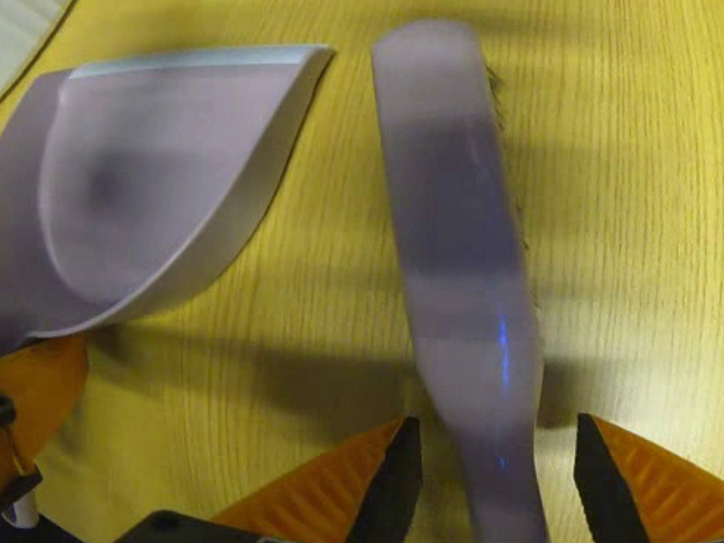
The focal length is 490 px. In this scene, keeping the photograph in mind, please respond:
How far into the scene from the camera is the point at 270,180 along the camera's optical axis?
0.597 ft

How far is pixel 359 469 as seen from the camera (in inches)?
4.61

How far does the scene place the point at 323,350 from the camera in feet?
0.588

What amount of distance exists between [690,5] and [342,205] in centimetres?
18.8

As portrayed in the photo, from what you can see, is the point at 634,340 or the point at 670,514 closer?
the point at 670,514

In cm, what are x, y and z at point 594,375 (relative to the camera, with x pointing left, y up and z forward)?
(-8.2, -4.4, 15.2)

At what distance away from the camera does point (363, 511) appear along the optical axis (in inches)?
3.81

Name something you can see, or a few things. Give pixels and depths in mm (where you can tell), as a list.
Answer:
- dustpan [131, 189]: 215 mm
- grey broom [456, 217]

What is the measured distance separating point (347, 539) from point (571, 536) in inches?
4.62

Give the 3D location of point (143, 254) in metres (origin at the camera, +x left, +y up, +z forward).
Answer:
(0.105, 0.007, 0.208)

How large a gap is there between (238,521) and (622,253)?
0.509 ft

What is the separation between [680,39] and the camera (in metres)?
0.144

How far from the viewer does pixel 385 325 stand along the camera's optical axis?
0.567 ft

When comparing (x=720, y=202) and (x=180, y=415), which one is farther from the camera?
(x=180, y=415)

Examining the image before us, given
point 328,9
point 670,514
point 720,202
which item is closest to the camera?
point 670,514

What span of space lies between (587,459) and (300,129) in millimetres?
175

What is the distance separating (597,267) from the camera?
0.154m

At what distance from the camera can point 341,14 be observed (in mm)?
189
